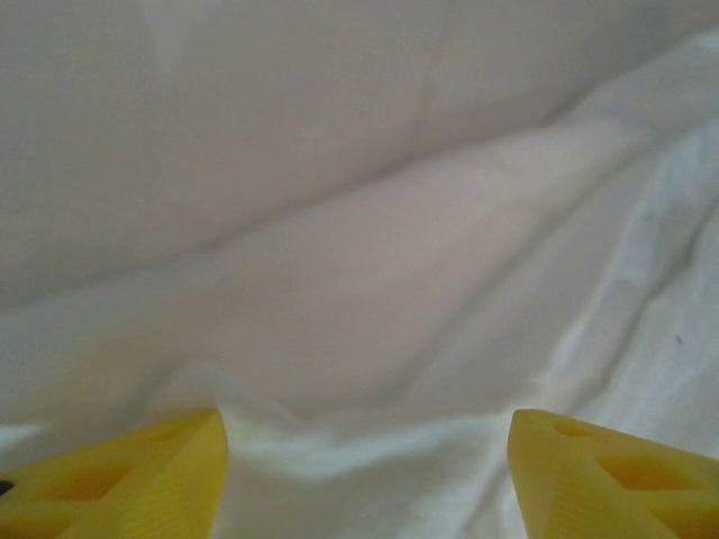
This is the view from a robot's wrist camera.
Question: What depth would a depth sensor at the camera report for the spot at pixel x=235, y=423? Measure in inches. A rough figure will do. Return JSON.
Answer: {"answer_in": 4}

Question: In this picture, how far from the camera is the spot at pixel x=544, y=446? Measure in inches. A rough figure will do. Return JSON.
Answer: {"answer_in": 3}

Question: I want the depth gap: how far behind the spot at pixel x=114, y=34 is the spot at pixel x=547, y=202? Measure in inches. A rough figure will do. Return JSON.
Answer: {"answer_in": 3}

Question: The spot at pixel x=21, y=203 — depth? Measure in inches. A rough figure will do. Return JSON.
Answer: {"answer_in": 4}

Question: Order the spot at pixel x=643, y=335 and the spot at pixel x=535, y=84 by distance to the camera: which is closest? Return JSON.
Answer: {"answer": "spot at pixel x=535, y=84"}

Question: Give the 3D distance separating the spot at pixel x=547, y=202 and the spot at pixel x=643, y=335. Measure in inches. A rough figure will do. Return JSON.
Answer: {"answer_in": 4}

Question: Between the spot at pixel x=114, y=34 and the spot at pixel x=544, y=446, what's the distance? Measure in inches. A rough figure will do. Return JSON.
Answer: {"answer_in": 5}

